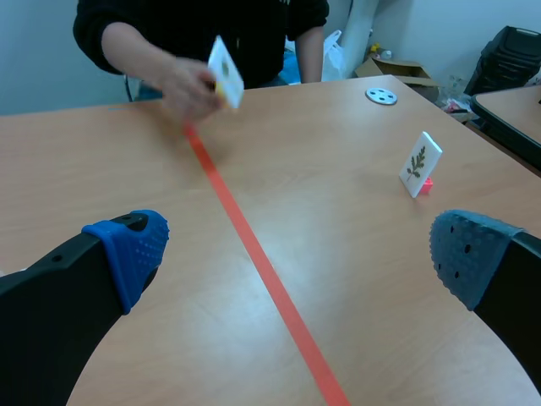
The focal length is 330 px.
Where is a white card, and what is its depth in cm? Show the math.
Position in the image: (425, 154)
Edge pixels: (407, 188), (433, 140)
Apparent span = √((433 − 407)² + (188 − 140)²) = 55 px
Real span ≈ 8.7 cm
Distance = focal length × real span / apparent span = 330 × 8.7 / 55 = 52.2 cm
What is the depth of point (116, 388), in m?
0.297
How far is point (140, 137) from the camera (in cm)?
53.3
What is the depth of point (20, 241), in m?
0.382
